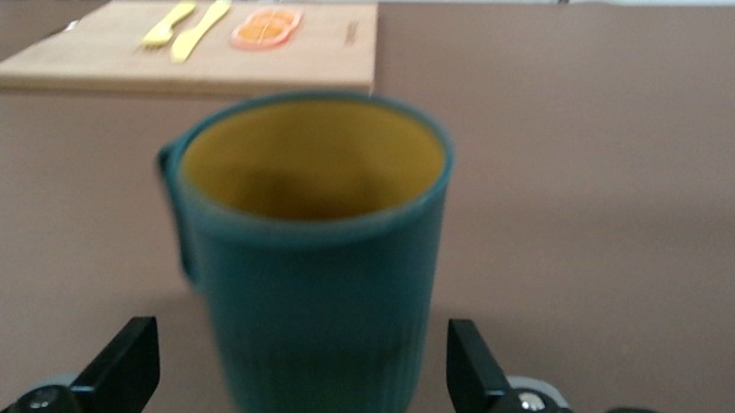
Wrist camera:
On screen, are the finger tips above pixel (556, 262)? no
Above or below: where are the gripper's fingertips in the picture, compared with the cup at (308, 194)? below
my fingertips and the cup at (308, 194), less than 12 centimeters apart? yes
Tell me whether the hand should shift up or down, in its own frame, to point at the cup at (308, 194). up
